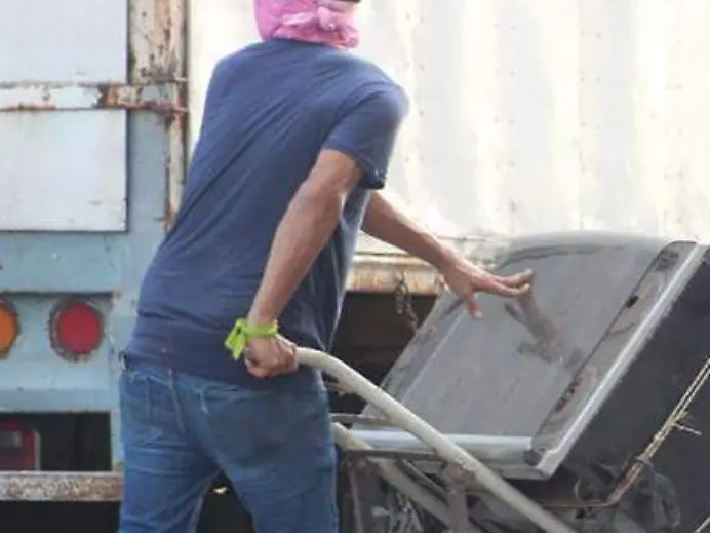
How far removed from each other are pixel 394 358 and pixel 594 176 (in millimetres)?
820

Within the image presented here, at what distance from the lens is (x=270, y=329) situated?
1267 centimetres

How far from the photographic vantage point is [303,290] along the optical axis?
13110 mm

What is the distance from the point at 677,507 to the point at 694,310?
379mm

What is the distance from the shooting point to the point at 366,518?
1382cm

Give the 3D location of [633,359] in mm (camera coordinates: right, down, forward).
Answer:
(527, 177, 12942)

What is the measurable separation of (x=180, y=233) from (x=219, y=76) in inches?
14.9

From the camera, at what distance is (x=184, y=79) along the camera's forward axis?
15352mm

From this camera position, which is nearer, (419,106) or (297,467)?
(297,467)

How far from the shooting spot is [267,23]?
44.0 ft

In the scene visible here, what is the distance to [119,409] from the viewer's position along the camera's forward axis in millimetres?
15221

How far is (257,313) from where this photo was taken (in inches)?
502

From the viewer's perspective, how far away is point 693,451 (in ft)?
43.1

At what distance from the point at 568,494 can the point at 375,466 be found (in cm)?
56

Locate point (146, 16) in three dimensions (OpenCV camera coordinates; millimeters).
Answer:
(-469, -560, 15404)

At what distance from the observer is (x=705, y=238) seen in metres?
17.7

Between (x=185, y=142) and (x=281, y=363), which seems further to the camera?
(x=185, y=142)

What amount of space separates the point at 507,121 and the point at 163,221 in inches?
63.4

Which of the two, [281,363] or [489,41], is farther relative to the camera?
[489,41]

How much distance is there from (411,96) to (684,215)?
1500 millimetres

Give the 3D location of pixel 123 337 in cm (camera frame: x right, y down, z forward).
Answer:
(-52, 16, 1548)
